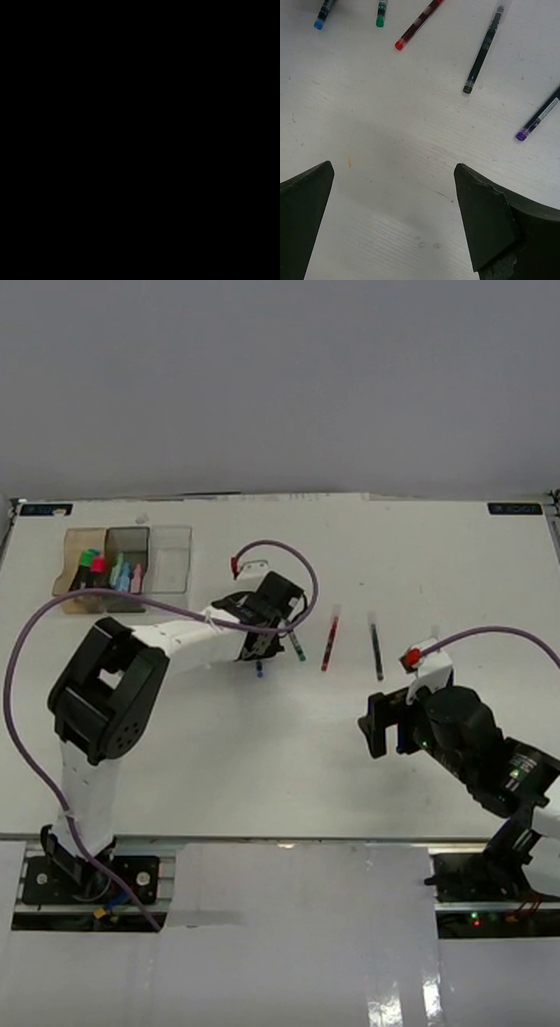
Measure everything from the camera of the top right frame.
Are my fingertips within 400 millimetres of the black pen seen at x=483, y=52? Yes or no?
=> yes
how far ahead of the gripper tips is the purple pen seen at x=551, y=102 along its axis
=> 10.3 centimetres
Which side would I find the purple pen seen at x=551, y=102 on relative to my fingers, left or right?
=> right
